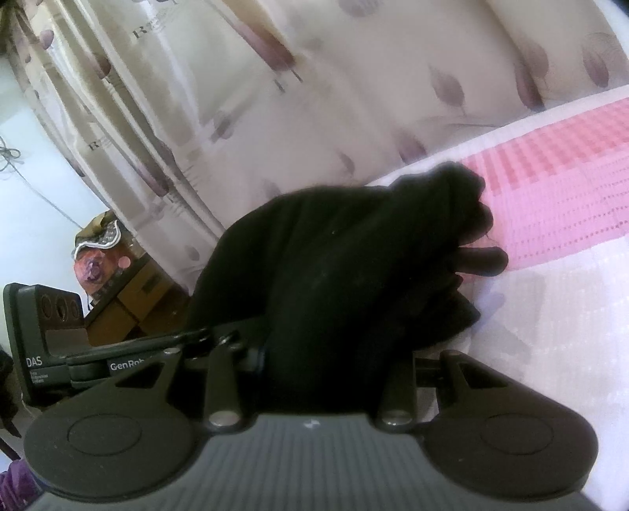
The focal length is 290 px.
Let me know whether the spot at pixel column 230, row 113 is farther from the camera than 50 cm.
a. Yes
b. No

a

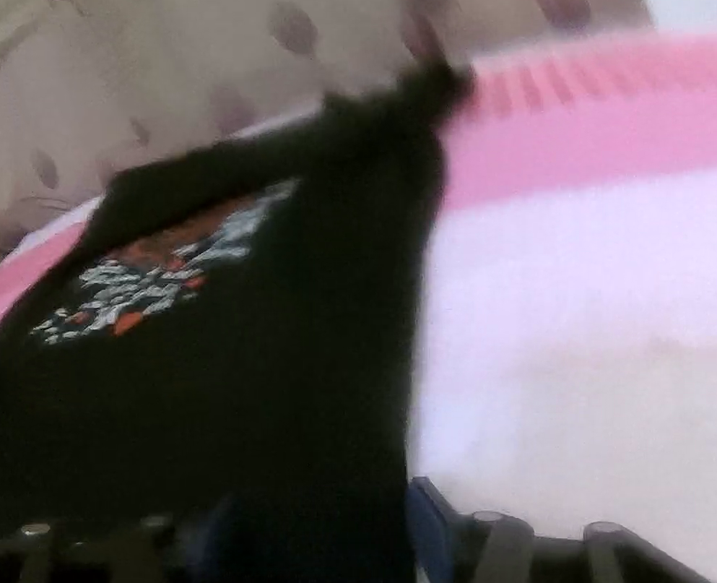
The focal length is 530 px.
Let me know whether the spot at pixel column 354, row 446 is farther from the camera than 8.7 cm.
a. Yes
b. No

a

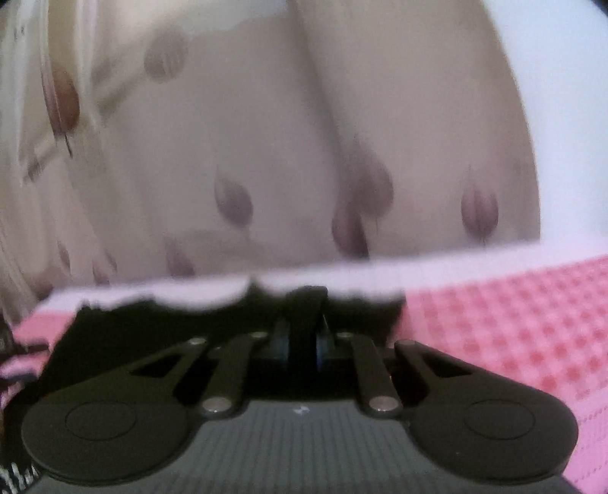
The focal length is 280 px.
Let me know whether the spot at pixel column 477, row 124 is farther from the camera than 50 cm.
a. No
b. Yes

a

